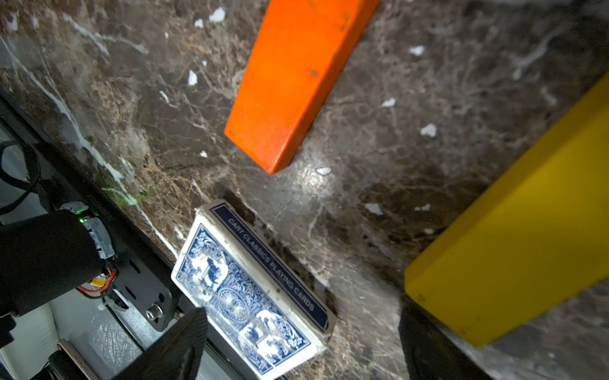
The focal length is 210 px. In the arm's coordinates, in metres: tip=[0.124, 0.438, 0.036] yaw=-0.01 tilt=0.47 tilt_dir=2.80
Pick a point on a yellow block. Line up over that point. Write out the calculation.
Yellow block: at (521, 252)
Spot straight below the gripper: (321, 283)
Error right in the image ≈ 0.065 m
Error up in the image ≈ 0.045 m
Image right, in the arm's axes = (cos(yaw), sin(yaw)) = (cos(-0.01), sin(-0.01)) = (1.000, -0.010)
Image up, in the arm's axes = (-sin(yaw), cos(yaw)) = (0.010, 1.000)
Move = error right × image right + error up × image up = 0.065 × (1.000, -0.010) + 0.045 × (0.010, 1.000) = (0.065, 0.044) m
New position = tip + move = (0.124, 0.438) + (0.065, 0.044) = (0.189, 0.482) m
Length of the move = √(0.065² + 0.044²) = 0.078 m
Lined up to begin with (within 0.02 m)? 0.078 ≥ 0.02, so no
